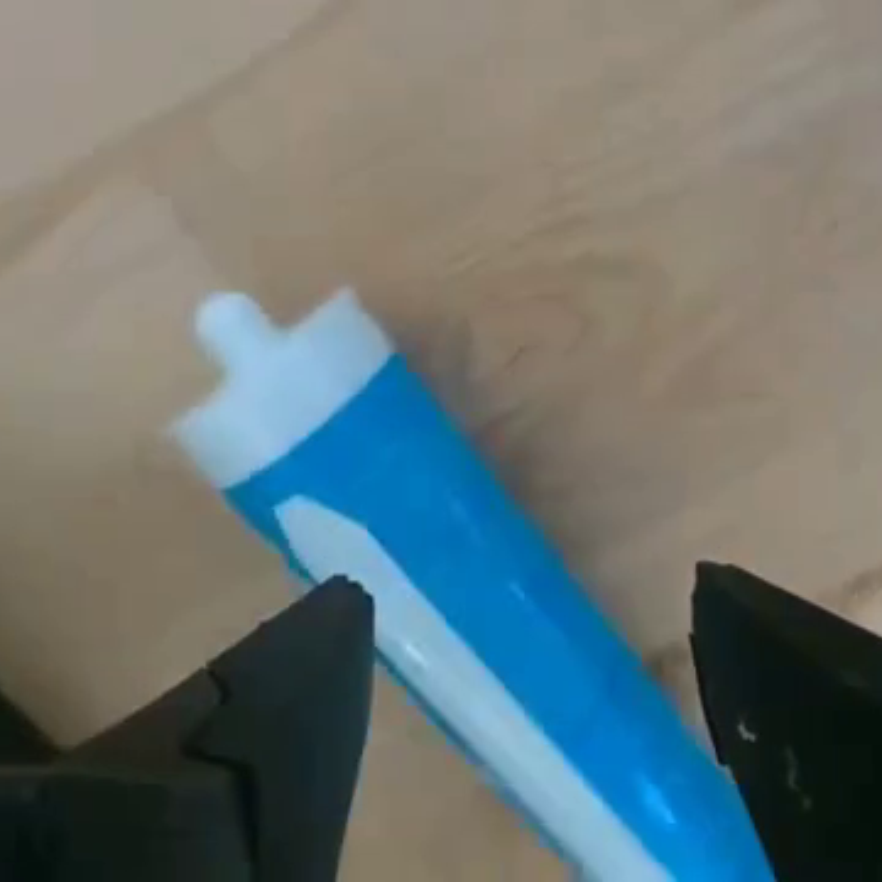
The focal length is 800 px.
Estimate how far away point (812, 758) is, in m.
0.075
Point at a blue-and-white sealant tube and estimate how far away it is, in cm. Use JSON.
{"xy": [329, 449], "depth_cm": 16.0}
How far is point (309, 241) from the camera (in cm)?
18.9
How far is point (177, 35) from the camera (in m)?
0.173
